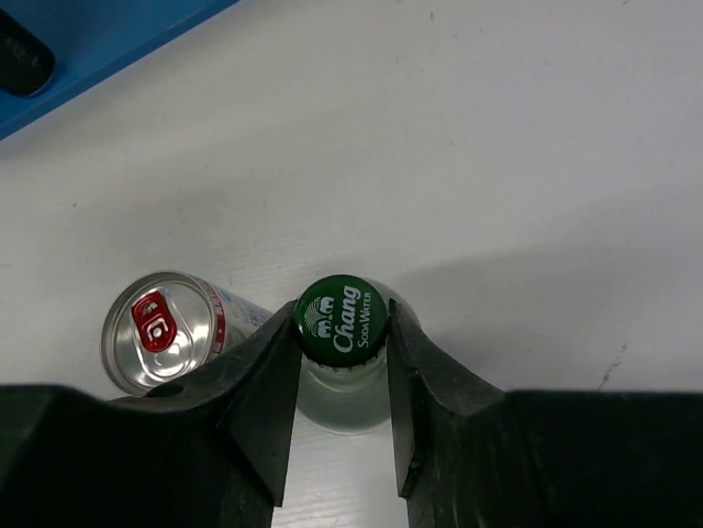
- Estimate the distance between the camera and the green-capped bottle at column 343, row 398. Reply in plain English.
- About 15.4 cm.
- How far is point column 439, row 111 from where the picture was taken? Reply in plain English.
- Depth: 33.0 cm.
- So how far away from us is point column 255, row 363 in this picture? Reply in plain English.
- The depth is 9.1 cm.
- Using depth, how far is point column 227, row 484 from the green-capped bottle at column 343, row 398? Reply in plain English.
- Best guess: 8.5 cm.
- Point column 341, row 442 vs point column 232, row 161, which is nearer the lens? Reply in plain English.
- Point column 341, row 442, by the look of it.
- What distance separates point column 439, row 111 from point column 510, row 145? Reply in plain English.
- Looks like 6.0 cm.
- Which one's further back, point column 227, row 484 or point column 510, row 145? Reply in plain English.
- Point column 510, row 145 sits farther back.
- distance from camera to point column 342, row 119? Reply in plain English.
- About 34.5 cm.
